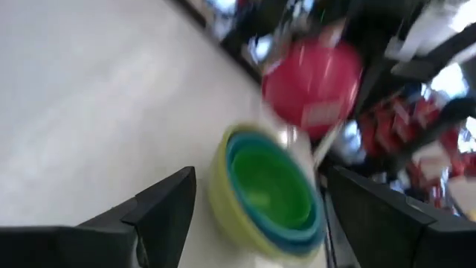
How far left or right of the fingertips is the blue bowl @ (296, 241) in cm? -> Measured left/right from the fingertips, the blue bowl sits 5.1 centimeters to the right.
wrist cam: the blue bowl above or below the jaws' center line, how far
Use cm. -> In the end effector frame, the vertical misalignment between the approach axis and the blue bowl is 14.2 centimeters down.
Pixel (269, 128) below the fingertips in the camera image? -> No.
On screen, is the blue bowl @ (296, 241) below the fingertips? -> Yes.
